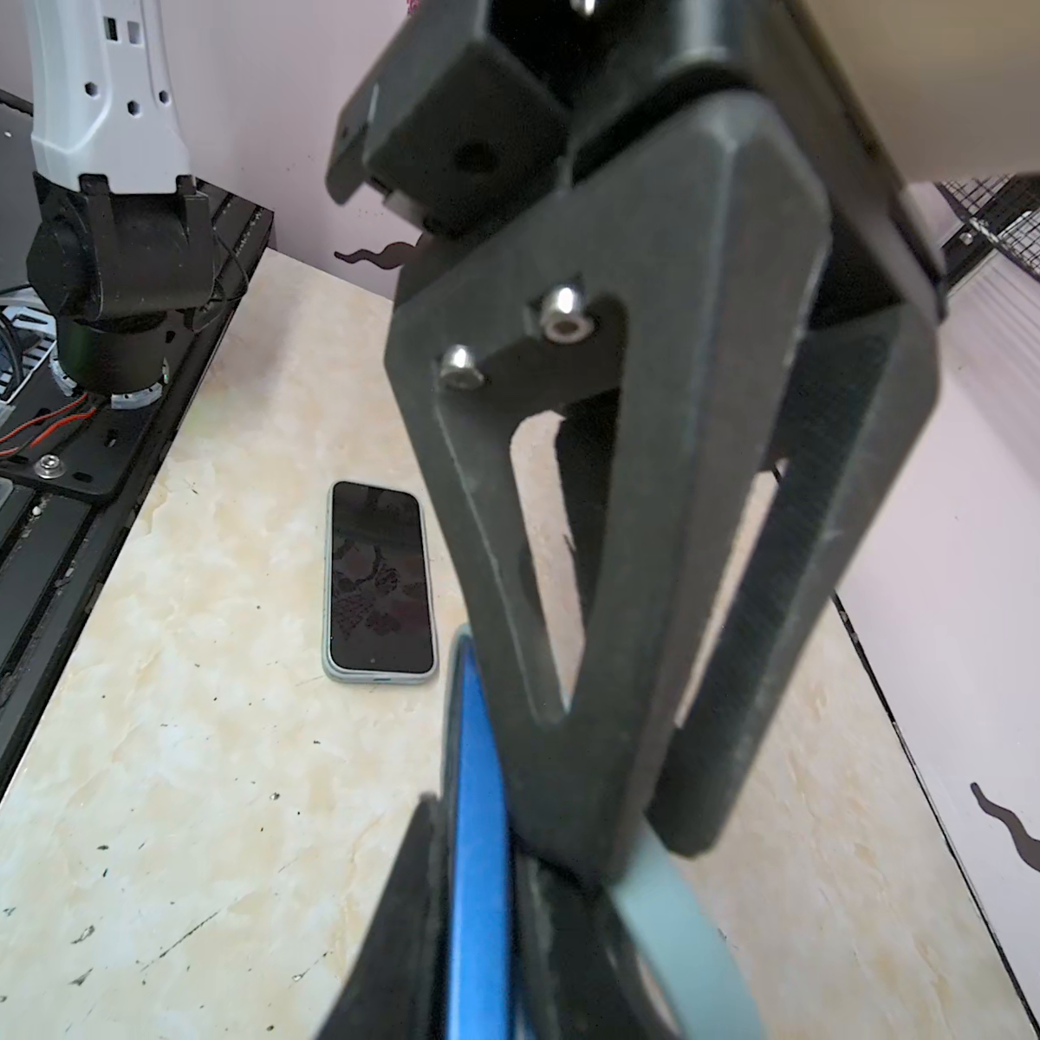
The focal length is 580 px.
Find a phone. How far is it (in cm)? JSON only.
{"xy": [379, 604], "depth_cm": 39.6}
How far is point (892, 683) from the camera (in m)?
0.638
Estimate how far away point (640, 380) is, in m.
0.064
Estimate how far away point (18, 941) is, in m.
0.239
